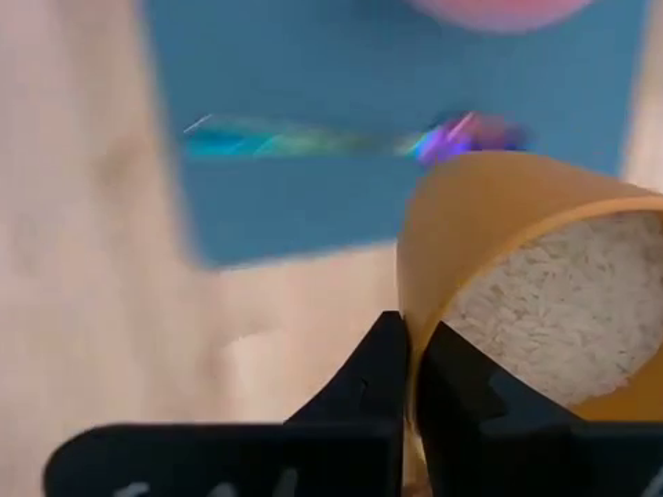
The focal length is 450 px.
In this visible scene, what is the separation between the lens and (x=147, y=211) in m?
0.23

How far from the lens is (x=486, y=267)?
7.7cm

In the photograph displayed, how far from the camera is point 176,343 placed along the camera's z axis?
26.5 cm

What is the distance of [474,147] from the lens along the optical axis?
0.26m

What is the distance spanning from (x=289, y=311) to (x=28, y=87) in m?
0.17

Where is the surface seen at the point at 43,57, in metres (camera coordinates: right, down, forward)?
(-0.124, -0.083, 0.203)

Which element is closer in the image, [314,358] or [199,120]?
[199,120]

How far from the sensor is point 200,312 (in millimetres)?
261

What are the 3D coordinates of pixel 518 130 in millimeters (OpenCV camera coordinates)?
(113, -71, 262)

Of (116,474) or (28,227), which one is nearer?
(116,474)

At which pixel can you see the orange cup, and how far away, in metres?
(579,304), 0.119 metres

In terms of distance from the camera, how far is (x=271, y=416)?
298mm

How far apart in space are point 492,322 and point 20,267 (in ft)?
0.74

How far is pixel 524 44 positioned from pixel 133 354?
281 millimetres

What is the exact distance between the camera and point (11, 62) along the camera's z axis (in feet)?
0.66

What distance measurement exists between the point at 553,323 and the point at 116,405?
250 millimetres

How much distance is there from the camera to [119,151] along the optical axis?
0.22 meters

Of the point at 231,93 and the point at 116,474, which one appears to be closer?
the point at 116,474
